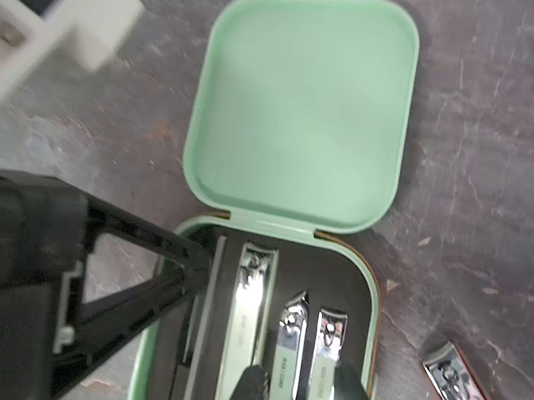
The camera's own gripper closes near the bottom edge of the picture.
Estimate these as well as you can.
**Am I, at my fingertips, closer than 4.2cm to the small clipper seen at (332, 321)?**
No.

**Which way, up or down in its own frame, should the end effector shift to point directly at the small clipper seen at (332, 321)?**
Down.

